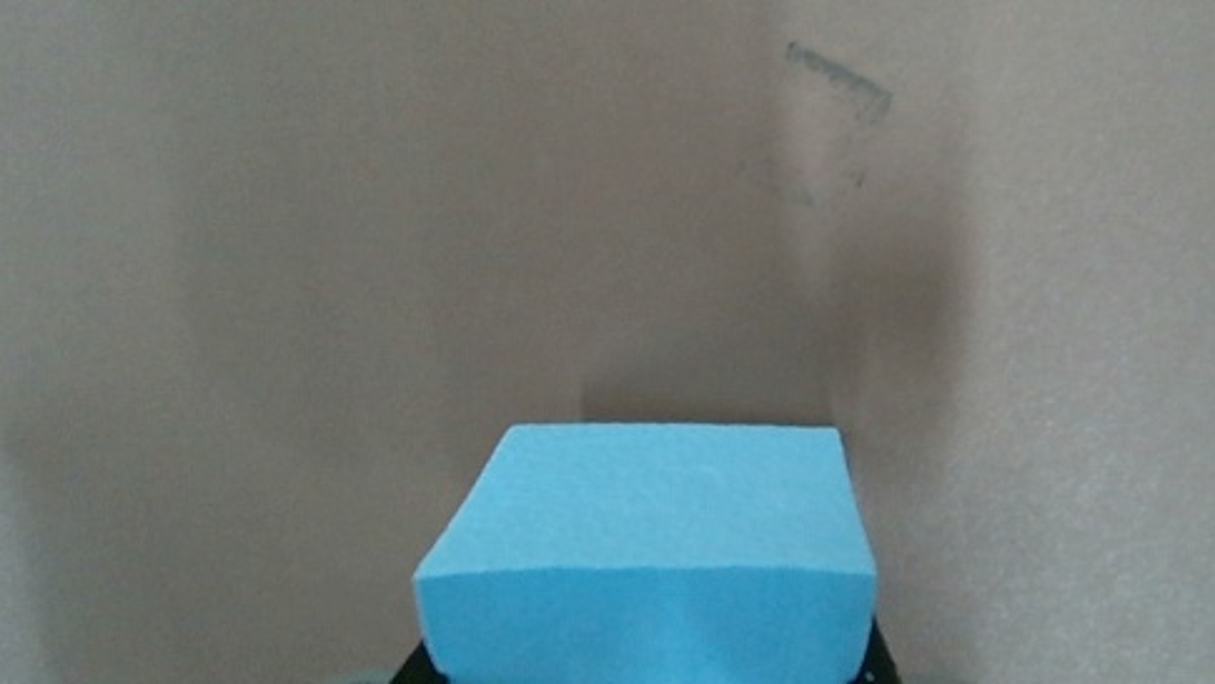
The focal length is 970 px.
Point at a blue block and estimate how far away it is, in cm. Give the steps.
Pixel: (647, 595)
Opposite edges: (432, 653), (860, 653)
Apparent size = 860 - 432 = 428 px
Actual size: about 5.3 cm
Distance = focal length * actual size / apparent size = 970 * 5.3 / 428 = 12.0 cm
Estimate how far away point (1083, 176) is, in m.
0.162
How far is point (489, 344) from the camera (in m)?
0.182
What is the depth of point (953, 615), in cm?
18.1
